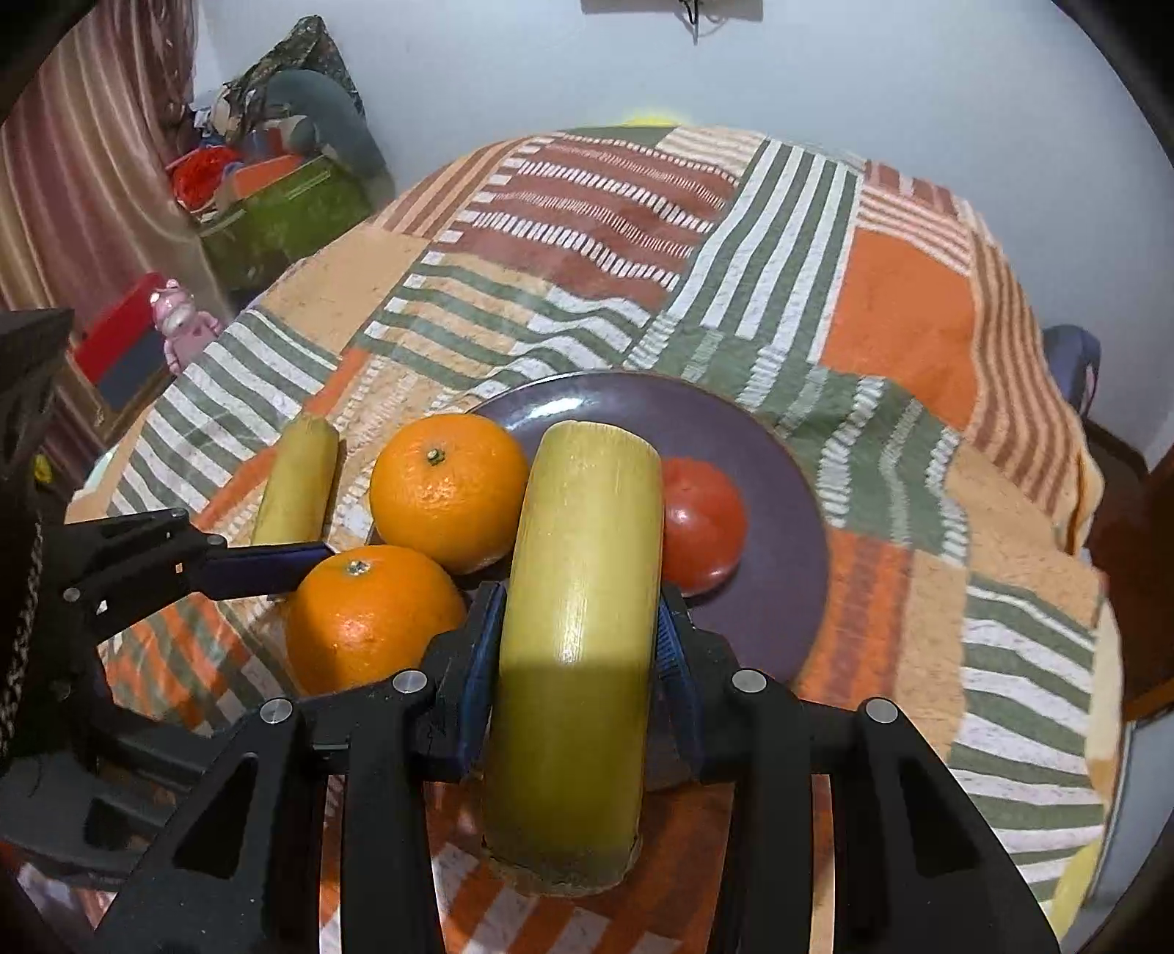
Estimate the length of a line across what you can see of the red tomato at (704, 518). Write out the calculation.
True size ≈ 4.5 cm
Edges: (704, 461), (704, 591)
Size in the image = 591 − 461 = 130 px
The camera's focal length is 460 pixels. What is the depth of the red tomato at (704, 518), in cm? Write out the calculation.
Distance = focal length × true size ÷ size in the image = 460 × 4.5 ÷ 130 = 15.9 cm
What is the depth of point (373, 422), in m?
0.267
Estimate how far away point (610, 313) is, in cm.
26.9
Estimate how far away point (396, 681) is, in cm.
7.5
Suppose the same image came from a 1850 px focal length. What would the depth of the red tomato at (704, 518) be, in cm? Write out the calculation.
Distance = focal length × true size ÷ size in the image = 1850 × 4.5 ÷ 130 = 64.0 cm
